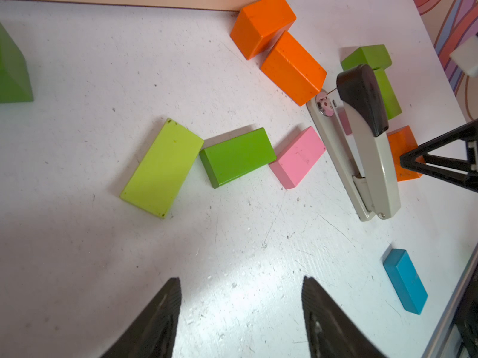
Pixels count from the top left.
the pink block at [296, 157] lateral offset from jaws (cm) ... 5.2 right
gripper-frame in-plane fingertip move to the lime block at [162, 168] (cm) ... 5.2 left, 3.3 up
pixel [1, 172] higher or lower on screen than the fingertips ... higher
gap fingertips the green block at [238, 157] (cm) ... 9.1
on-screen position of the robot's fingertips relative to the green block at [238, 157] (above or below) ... below
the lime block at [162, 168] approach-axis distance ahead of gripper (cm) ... 5.9
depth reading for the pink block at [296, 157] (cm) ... 18.5
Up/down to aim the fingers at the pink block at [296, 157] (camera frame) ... up
